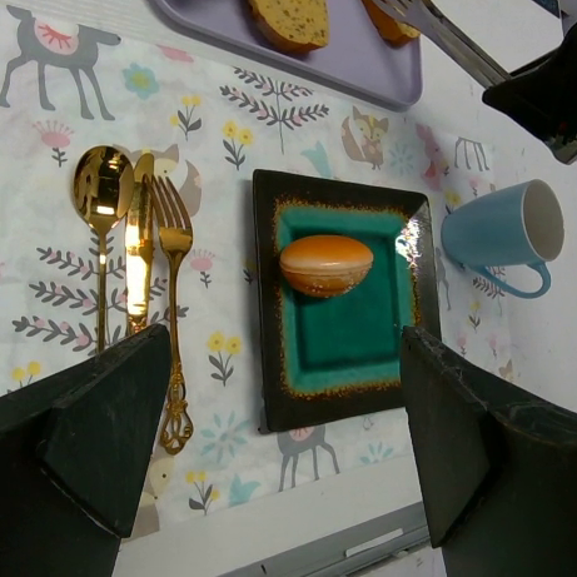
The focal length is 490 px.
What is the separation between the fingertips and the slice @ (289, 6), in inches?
14.5 inches
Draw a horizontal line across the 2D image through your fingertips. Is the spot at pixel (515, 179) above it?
yes
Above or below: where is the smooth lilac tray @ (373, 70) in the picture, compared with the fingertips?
above
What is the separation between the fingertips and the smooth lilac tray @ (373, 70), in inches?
17.2 inches
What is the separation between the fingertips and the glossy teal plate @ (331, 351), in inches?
11.1 inches
